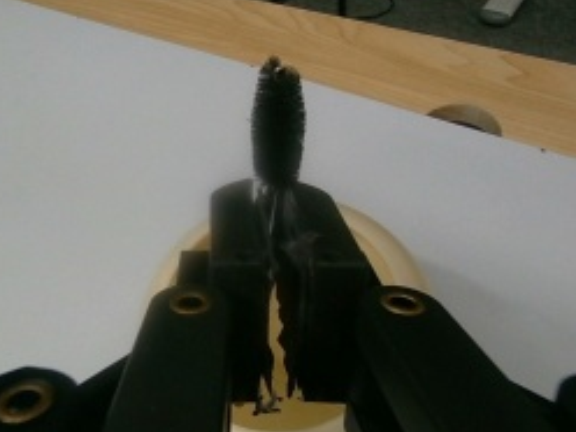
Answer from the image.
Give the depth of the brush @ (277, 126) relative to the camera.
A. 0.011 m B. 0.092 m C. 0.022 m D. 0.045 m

B

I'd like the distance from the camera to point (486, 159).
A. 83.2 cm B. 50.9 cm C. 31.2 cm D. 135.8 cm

C

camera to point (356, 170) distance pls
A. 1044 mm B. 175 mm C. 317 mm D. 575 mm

C

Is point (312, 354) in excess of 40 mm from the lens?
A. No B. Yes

B

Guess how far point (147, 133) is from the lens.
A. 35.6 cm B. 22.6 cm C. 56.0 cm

A

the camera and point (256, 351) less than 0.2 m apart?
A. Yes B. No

A

